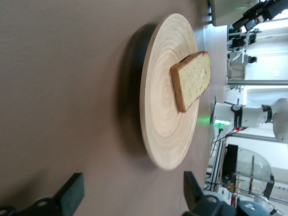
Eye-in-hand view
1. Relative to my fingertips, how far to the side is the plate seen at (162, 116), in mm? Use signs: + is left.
-43
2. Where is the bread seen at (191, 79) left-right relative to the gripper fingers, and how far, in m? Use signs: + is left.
-0.120
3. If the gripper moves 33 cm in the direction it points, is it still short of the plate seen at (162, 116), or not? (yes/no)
No.
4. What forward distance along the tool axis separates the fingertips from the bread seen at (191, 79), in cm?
26.3
